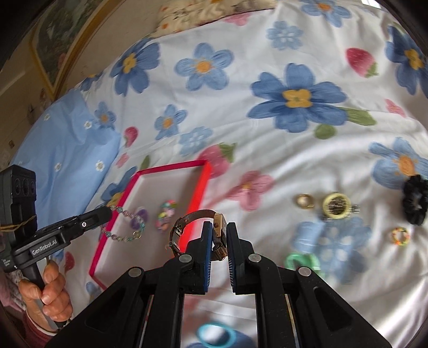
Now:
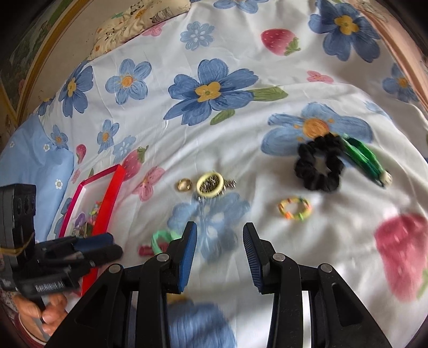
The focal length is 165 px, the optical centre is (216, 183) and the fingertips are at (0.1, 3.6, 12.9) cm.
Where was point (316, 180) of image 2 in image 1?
[415, 216]
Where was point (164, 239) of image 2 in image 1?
[301, 262]
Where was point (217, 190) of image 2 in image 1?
[345, 213]
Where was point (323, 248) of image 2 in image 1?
[414, 269]
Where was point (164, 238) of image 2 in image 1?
[300, 263]
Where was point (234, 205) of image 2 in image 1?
[360, 230]
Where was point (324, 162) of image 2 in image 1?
[417, 200]
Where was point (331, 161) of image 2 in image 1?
[423, 201]
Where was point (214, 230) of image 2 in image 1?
[344, 252]
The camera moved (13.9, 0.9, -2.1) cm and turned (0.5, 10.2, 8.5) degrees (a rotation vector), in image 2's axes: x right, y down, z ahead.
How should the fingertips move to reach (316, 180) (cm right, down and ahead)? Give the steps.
Same point in image 1: (415, 216)
Lens distortion: too large to triangulate
Estimated depth ≈ 14.9 cm
Right of the camera ≈ 10.4 cm
Down from the camera ≈ -0.3 cm
From the fingertips = (right, down, depth) − fingertips = (10.4, -0.3, 14.9) − (0.1, 3.6, 12.9) = (10.3, -3.9, 2.0) cm
Between the fingers? no
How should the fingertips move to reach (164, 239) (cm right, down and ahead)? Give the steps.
Same point in image 1: (301, 262)
Lens distortion: too large to triangulate
Estimated depth ≈ 18.1 cm
Right of the camera ≈ -6.3 cm
Down from the camera ≈ 6.6 cm
From the fingertips = (right, down, depth) − fingertips = (-6.3, 6.6, 18.1) − (0.1, 3.6, 12.9) = (-6.4, 3.0, 5.2) cm
Between the fingers? no
